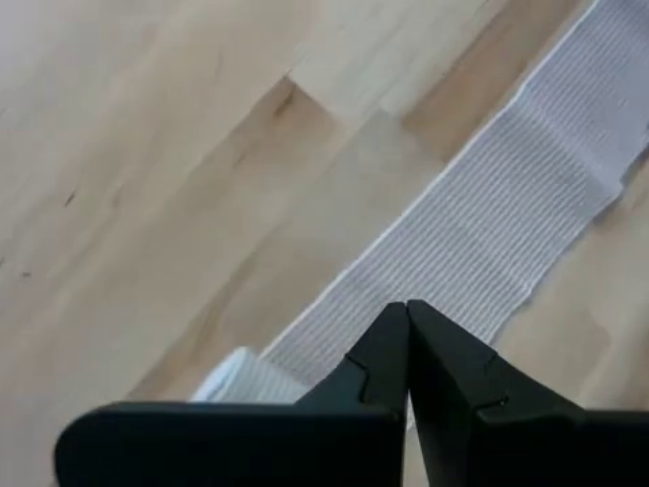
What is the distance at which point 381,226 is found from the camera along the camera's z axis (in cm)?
21.1

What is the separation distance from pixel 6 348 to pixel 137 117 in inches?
4.35

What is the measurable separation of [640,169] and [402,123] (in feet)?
0.464

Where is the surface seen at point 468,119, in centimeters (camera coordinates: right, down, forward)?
(7.4, -6.4, 22.0)

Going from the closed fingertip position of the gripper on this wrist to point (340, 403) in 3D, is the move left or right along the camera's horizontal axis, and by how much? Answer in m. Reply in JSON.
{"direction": "left", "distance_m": 0.017}

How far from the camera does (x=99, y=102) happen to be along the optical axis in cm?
20.0

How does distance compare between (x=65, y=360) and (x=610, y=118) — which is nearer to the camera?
(x=65, y=360)

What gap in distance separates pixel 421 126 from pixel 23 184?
0.180m

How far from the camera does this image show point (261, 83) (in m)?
0.209

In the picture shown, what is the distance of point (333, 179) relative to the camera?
210 mm

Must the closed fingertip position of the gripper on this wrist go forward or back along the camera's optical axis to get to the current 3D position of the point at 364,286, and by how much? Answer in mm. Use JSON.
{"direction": "forward", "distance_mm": 100}

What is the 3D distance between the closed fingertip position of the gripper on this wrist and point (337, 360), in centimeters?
10.4

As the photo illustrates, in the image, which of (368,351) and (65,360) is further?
(65,360)

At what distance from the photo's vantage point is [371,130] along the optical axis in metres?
0.214

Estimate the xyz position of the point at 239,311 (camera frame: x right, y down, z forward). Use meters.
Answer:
(-0.038, 0.031, 0.201)

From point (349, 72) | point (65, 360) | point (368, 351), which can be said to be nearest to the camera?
point (368, 351)

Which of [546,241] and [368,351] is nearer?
[368,351]

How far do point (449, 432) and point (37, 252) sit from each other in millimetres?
189

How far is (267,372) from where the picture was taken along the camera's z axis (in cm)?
20.0

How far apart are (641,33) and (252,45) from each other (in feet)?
0.724

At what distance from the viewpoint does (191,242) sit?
0.658 ft

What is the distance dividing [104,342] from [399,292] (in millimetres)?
132

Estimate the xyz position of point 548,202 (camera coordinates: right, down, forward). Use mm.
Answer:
(119, -22, 223)

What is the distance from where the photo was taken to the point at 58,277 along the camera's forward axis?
7.61 inches

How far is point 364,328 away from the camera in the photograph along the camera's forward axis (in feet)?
0.680

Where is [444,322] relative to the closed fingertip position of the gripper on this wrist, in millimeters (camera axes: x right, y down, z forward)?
(6, -3, -17)

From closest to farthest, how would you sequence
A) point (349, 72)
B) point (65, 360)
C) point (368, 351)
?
point (368, 351) → point (65, 360) → point (349, 72)
